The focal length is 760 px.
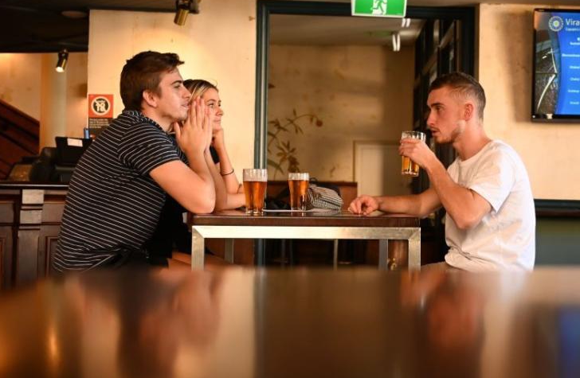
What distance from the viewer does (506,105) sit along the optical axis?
606cm

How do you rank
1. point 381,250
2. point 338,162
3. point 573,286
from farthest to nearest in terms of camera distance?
point 338,162 > point 381,250 > point 573,286

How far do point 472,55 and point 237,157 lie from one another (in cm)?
216

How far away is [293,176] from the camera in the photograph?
274 cm

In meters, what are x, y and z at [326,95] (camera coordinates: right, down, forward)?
(0.48, -1.24, 10.05)

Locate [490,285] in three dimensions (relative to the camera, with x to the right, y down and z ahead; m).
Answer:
(0.09, 0.04, 0.35)

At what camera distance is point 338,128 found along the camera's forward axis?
33.0 feet

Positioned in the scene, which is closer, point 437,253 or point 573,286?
point 573,286

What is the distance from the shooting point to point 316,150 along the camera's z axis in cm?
1007

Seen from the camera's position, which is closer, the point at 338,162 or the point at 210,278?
the point at 210,278

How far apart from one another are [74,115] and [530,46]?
235 inches

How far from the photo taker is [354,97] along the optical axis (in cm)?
1001

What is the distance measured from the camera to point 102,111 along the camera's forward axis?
242 inches

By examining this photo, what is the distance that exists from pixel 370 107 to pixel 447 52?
116 inches

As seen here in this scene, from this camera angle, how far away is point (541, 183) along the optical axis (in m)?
6.05

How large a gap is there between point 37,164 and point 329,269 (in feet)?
15.6

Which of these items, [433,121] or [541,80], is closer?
[433,121]

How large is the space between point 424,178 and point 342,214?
6149mm

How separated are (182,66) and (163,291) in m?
6.01

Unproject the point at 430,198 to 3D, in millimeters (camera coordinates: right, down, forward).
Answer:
(569, 39, 3037)

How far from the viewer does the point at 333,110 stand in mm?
10046

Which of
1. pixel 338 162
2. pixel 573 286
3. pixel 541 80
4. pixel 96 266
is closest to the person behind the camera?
pixel 573 286

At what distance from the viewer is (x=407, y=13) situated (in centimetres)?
640
